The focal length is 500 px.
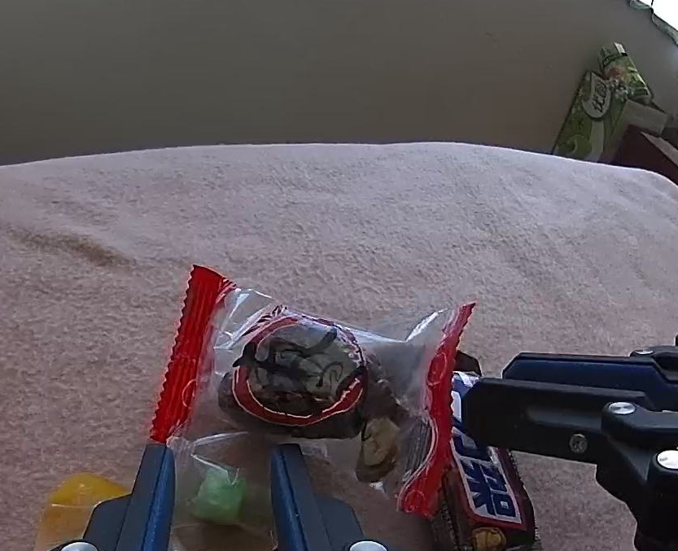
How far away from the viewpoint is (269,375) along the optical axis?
119 mm

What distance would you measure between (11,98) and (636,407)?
26.53 inches

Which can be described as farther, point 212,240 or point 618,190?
point 618,190

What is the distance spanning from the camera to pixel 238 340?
12.5 centimetres

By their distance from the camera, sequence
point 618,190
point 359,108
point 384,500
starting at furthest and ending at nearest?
point 359,108 → point 618,190 → point 384,500

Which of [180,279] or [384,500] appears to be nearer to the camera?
[384,500]

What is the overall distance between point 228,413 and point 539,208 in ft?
0.769

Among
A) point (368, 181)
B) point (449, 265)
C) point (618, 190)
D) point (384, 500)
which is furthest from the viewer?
point (618, 190)

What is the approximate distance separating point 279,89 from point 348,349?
0.619 metres

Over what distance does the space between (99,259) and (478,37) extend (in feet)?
2.486

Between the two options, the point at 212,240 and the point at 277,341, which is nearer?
the point at 277,341

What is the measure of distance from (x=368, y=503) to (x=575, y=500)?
0.252 ft

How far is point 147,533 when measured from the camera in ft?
0.248

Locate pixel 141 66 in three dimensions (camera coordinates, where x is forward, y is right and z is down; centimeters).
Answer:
(56.5, -23.6, -27.4)

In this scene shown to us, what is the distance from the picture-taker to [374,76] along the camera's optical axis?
0.716 metres

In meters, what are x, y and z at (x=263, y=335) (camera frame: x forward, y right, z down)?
(0.125, -0.019, 0.015)

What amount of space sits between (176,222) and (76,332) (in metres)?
0.069

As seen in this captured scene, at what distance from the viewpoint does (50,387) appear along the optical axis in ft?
0.423

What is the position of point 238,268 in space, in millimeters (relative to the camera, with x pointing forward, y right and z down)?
(186, -38, -3)

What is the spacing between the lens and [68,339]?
0.143 metres

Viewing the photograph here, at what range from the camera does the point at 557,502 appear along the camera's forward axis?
0.143m

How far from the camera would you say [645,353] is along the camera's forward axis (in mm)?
133

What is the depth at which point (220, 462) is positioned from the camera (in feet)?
0.369
